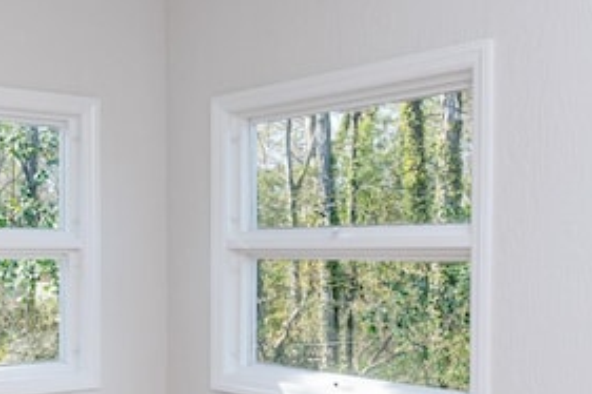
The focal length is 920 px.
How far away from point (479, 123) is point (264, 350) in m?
1.31

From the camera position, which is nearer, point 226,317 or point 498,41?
point 498,41

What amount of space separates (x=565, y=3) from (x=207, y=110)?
1503mm

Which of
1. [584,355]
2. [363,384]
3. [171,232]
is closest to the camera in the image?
[584,355]

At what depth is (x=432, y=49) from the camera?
2.71 m

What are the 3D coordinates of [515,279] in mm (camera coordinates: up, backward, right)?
(-220, -2487, 576)

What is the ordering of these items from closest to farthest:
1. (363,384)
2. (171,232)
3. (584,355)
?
(584,355) → (363,384) → (171,232)

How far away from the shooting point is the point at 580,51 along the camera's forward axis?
2.37 m

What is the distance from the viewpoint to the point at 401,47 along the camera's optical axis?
2.81 meters

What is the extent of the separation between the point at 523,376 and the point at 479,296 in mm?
245

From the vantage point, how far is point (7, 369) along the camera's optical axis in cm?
329

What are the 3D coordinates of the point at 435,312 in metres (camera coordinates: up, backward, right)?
(-0.35, -2.80, 0.42)

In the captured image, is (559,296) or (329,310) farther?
(329,310)

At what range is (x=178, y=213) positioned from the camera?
364 centimetres

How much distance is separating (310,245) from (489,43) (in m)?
0.95

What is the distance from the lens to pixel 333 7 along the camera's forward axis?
9.94 feet

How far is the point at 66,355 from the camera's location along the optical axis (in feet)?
11.3

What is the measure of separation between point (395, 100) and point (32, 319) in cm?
156

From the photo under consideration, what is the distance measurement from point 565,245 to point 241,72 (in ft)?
4.76

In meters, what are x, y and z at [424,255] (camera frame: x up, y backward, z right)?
(-0.18, -2.81, 0.38)

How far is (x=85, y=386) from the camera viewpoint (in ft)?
11.2

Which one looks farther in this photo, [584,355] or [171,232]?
[171,232]

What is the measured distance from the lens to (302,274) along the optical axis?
3.27 m
